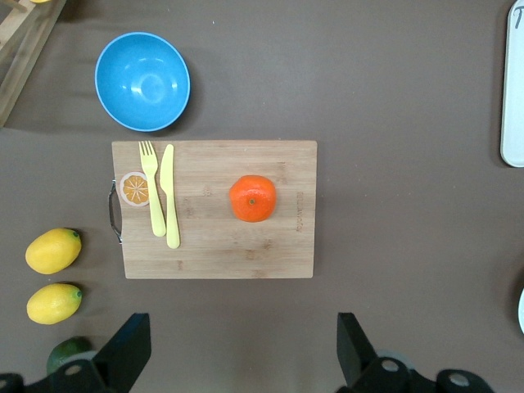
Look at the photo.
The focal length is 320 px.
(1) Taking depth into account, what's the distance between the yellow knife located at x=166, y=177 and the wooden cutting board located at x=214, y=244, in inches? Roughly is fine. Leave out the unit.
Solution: 5
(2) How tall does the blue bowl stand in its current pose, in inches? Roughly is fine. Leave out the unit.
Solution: 2
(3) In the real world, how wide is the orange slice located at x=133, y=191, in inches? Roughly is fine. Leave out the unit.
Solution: 2
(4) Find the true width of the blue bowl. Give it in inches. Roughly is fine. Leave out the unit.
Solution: 5
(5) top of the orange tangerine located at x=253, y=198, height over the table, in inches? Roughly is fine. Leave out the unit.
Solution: 3
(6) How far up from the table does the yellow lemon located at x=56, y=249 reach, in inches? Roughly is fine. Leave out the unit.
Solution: 2
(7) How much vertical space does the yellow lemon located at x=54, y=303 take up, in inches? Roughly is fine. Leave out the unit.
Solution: 2
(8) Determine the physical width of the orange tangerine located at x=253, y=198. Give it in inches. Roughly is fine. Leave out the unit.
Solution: 3
